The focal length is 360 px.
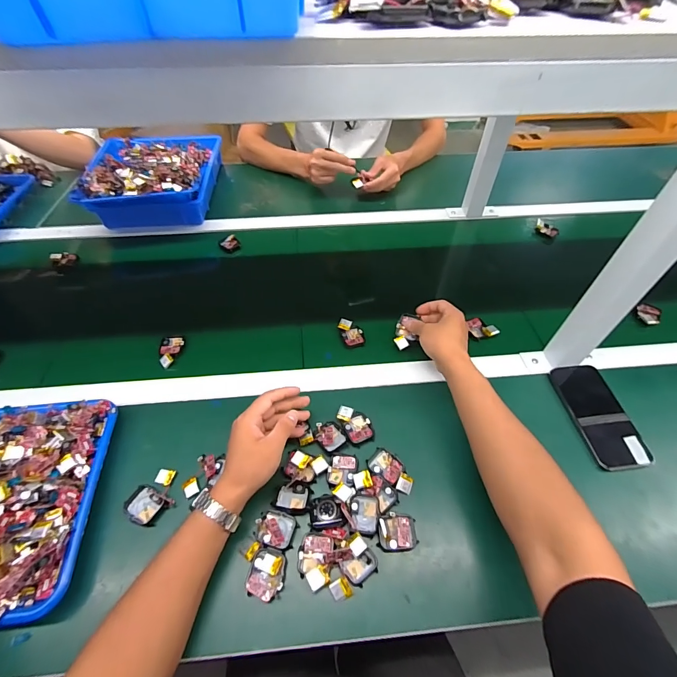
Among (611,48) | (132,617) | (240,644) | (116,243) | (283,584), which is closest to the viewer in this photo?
(611,48)

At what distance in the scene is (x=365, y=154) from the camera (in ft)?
3.46

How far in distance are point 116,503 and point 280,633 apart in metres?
0.24

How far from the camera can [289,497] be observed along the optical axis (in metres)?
0.45

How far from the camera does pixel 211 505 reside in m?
0.39

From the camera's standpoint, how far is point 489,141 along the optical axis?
27.76 inches

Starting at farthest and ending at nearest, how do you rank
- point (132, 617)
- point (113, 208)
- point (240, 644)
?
point (113, 208) → point (240, 644) → point (132, 617)

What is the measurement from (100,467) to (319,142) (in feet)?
3.08

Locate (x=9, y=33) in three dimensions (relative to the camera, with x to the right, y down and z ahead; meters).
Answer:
(-0.207, -0.192, 0.226)

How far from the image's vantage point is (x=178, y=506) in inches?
17.58

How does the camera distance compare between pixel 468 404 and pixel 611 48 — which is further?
pixel 468 404

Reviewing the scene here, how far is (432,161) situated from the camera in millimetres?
1009

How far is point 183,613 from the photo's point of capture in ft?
1.14

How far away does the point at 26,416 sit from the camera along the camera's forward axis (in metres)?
0.47

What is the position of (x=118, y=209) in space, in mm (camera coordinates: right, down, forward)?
(-452, -266, 737)

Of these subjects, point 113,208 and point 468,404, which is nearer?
point 468,404

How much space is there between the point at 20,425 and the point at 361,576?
463 mm

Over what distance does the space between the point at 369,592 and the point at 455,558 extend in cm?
10.5

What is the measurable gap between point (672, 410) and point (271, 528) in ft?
1.90

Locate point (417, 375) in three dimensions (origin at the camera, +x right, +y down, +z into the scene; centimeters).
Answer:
(12.1, 5.7, 55.2)

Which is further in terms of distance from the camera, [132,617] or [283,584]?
[283,584]

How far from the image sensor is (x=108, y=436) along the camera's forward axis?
18.52 inches

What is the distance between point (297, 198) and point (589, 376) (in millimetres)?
732
